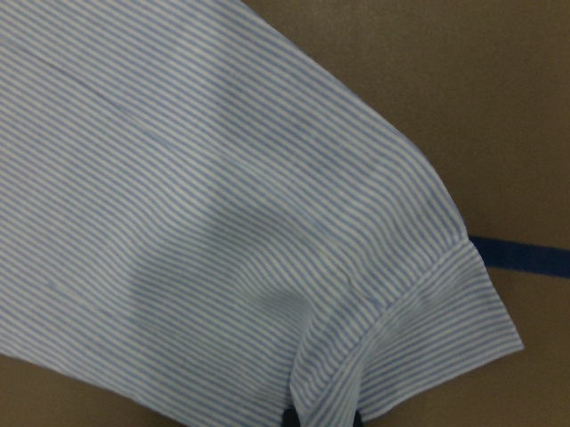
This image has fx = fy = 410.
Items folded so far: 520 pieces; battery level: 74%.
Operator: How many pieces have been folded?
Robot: 520 pieces
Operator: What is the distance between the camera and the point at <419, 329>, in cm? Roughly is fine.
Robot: 14 centimetres.
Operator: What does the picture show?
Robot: A pale striped cloth lies partly folded on a brown surface with a dark blue stripe, bunched up at the bottom edge of the view.
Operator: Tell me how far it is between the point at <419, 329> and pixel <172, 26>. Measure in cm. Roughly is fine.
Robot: The distance is about 13 centimetres.
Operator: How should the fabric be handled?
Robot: Grip it gently and avoid snagging it.
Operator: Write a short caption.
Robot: Striped fabric gathered on a brown surface.
